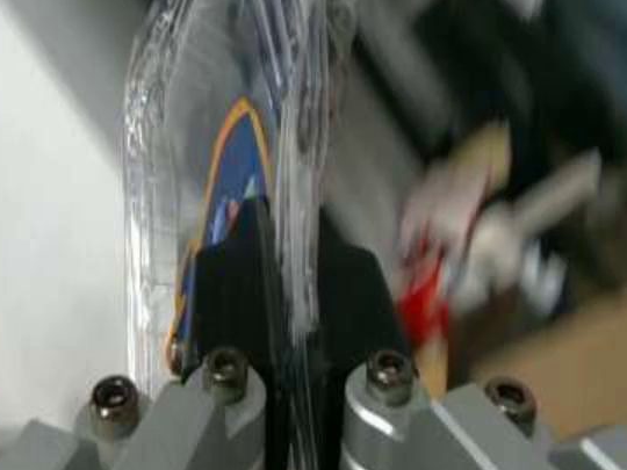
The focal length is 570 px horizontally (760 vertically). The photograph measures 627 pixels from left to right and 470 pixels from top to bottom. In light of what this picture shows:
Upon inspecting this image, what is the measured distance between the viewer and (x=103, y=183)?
28.21 inches

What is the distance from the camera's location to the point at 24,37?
632 mm

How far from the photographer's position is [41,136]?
707 mm

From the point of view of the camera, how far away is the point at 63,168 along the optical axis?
728 mm
